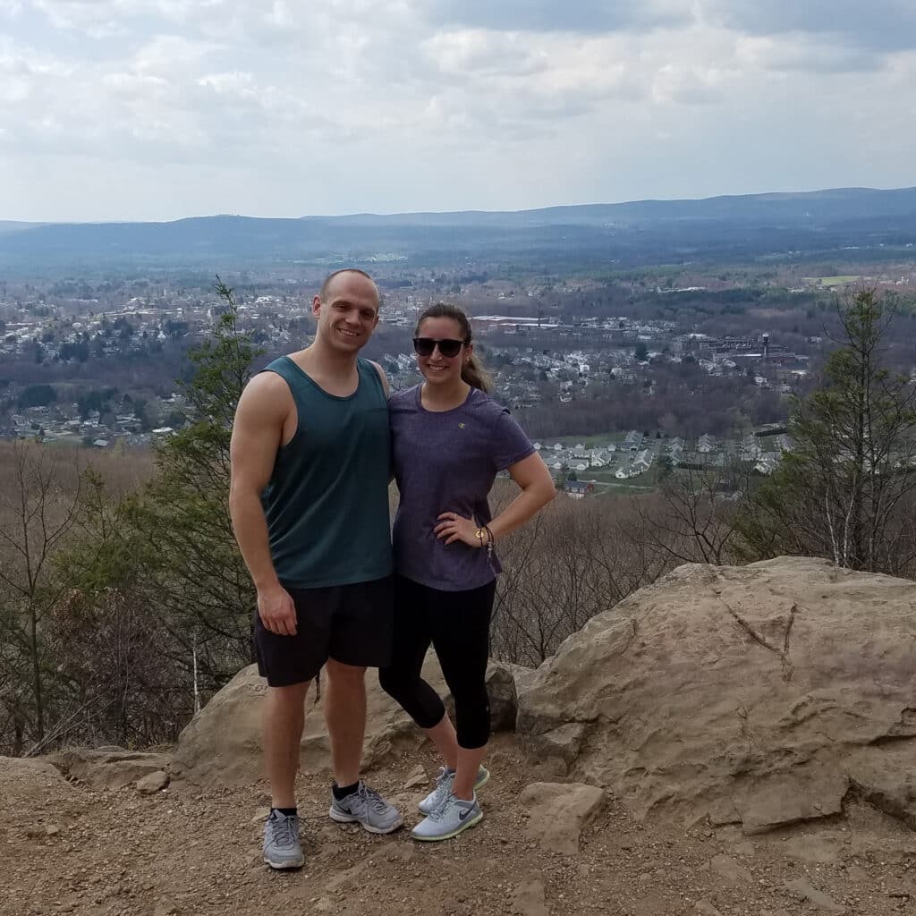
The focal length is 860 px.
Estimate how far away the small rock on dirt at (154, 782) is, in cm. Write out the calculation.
Edge pixels: (136, 791), (169, 774)
Real span ≈ 19.8 cm
Span in the image = √((169 - 136)² + (791 - 774)²) = 37 px
Distance from the camera = focal length · real span / span in the image = 860 · 19.8 / 37 = 460.2 cm
